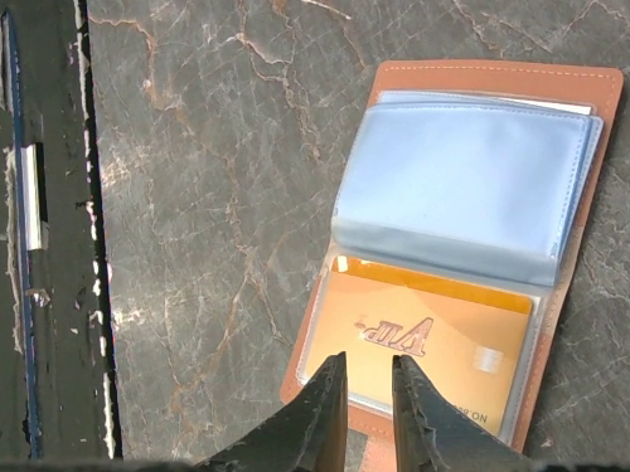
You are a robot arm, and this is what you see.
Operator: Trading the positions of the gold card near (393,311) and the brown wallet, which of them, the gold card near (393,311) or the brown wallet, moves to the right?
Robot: the gold card
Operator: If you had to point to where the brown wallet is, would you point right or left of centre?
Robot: right
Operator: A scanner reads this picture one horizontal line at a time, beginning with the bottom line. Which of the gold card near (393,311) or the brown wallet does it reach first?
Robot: the gold card
